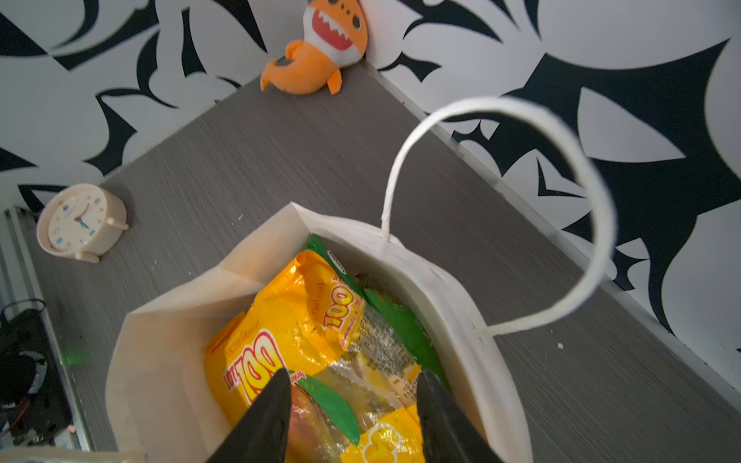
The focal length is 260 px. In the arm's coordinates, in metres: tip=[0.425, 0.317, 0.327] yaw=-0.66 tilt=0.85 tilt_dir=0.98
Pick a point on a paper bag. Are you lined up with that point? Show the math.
Paper bag: at (166, 415)
Going straight down, the gripper lands at: (359, 368)
Error right in the picture ≈ -0.120 m
Error up in the picture ≈ -0.026 m
Picture right, in the arm's axes = (cos(yaw), sin(yaw)) = (cos(-0.66), sin(-0.66)) = (0.790, -0.613)
Picture up, in the arm's axes = (-sin(yaw), cos(yaw)) = (0.613, 0.790)
Move = error right · picture right + error up · picture up = -0.120 · (0.790, -0.613) + (-0.026) · (0.613, 0.790) = (-0.111, 0.053) m
New position = tip + move = (0.425, 0.317) + (-0.111, 0.053) = (0.314, 0.370) m
Distance to move = √((-0.111)² + 0.053²) = 0.123 m
Lined up (within 0.02 m)? 0.123 ≥ 0.02, so no
